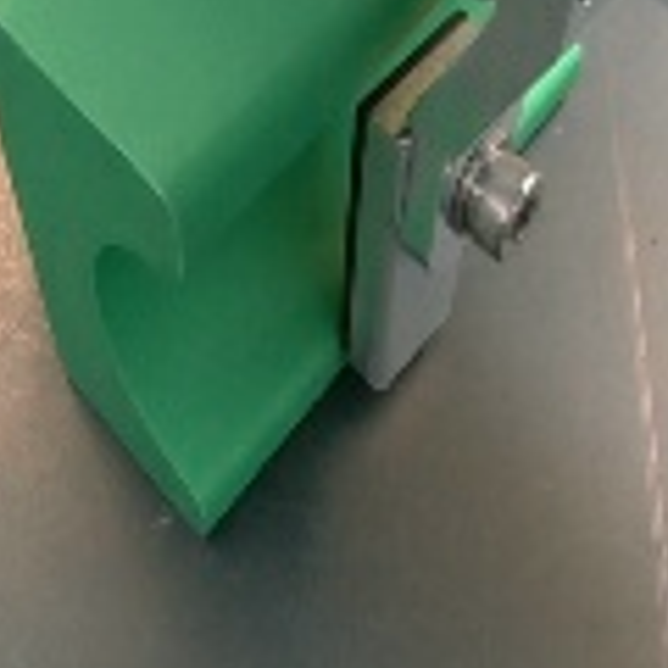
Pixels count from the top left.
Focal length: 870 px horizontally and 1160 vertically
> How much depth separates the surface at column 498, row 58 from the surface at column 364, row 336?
1.0 inches
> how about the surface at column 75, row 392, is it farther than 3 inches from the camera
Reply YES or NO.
YES
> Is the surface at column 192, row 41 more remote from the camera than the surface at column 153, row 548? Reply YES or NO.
NO
